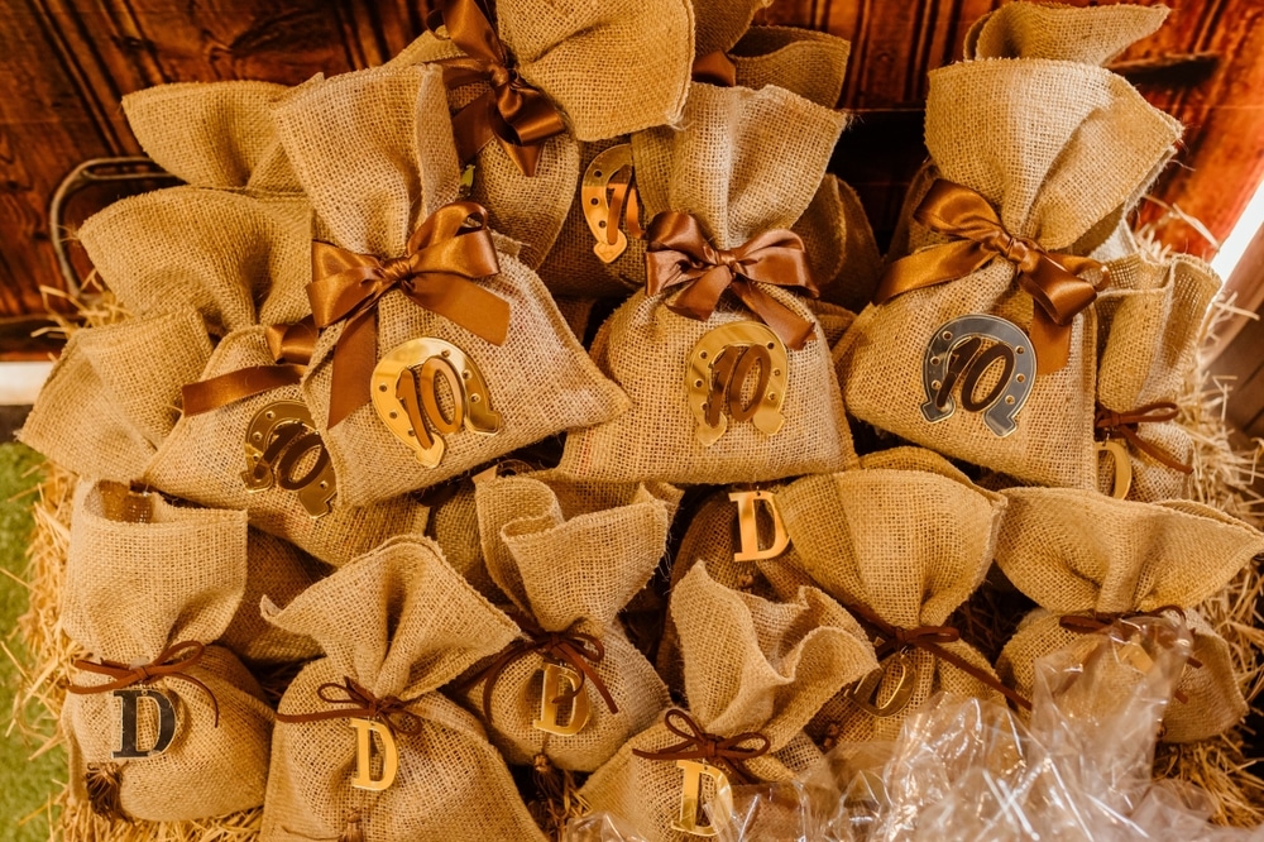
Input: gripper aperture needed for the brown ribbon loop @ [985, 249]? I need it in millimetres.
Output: 91 millimetres
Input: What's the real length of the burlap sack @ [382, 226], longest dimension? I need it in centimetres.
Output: 18.4 centimetres
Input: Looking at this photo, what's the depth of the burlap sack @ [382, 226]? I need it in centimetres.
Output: 58.7 centimetres
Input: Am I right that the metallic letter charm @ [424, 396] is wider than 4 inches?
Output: No
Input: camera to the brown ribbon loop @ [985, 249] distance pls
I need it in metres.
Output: 0.617 metres
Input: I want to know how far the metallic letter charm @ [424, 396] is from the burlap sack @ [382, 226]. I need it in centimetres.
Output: 7.8 centimetres
